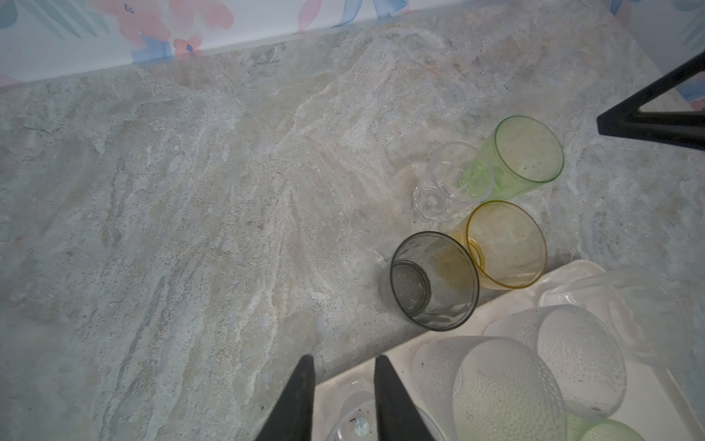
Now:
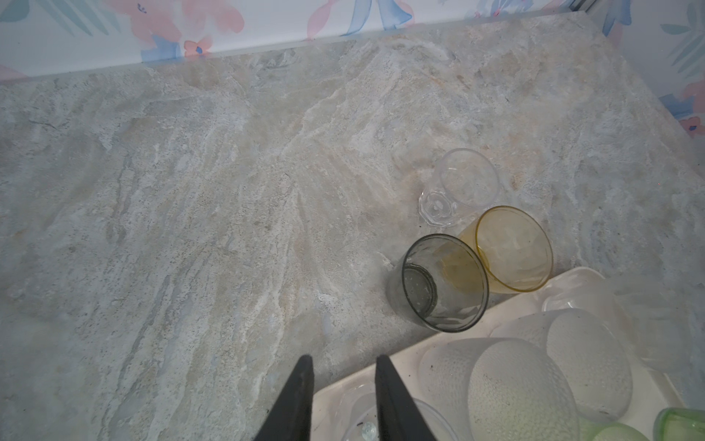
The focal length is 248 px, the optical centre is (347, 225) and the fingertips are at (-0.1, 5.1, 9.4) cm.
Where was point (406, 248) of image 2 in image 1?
[397, 245]
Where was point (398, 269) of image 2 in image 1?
[388, 267]
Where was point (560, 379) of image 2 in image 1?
[548, 377]
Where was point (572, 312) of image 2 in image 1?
[566, 308]
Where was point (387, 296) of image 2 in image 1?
[380, 293]
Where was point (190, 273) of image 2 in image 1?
[184, 274]
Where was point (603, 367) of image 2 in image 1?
[596, 363]
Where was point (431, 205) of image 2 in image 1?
[424, 201]
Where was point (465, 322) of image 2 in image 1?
[455, 320]
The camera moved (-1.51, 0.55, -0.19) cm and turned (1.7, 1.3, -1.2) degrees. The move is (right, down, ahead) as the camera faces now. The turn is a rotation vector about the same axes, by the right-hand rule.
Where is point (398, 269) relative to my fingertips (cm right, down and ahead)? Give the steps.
Match in image 1: (388, 267)
Lens distortion: small
Corrected for the turn = (388, 267) rotated by (-1.7, -1.3, 1.2) degrees = (381, 275)
Shift in x = 381 − 398 = -17 px
Pixels from centre = 381 − 347 = 34 px
Depth = (focal length × move right − pixels from centre × move ahead) ÷ shift = (248 × (-1.51) − 34 × (-0.19)) ÷ (-17) = (-374.48 − (-6.46)) ÷ (-17) = -368.02 ÷ (-17) = 21.6 cm
Right of the camera ≈ 4.5 cm
Down from the camera ≈ 3.6 cm
From the fingertips = (right, down, depth) − fingertips = (4.5, 3.6, 21.6) − (-0.1, 5.1, 9.4) = (4.6, -1.5, 12.2) cm
Between the fingers? no
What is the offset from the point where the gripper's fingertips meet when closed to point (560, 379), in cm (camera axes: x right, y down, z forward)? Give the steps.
Match in image 1: (548, 377)
Lens distortion: small
Corrected for the turn = (548, 377) rotated by (-1.7, -1.3, 1.2) degrees = (539, 389)
Shift in x = 539 − 560 = -21 px
Pixels from centre = 539 − 347 = 192 px
Depth = (focal length × move right − pixels from centre × move ahead) ÷ shift = (248 × (-1.51) − 192 × (-0.19)) ÷ (-21) = (-374.48 − (-36.48)) ÷ (-21) = -338 ÷ (-21) = 16.1 cm
Right of the camera ≈ 13.9 cm
Down from the camera ≈ 9.3 cm
From the fingertips = (right, down, depth) − fingertips = (13.9, 9.3, 16.1) − (-0.1, 5.1, 9.4) = (14.0, 4.2, 6.7) cm
Between the fingers? no
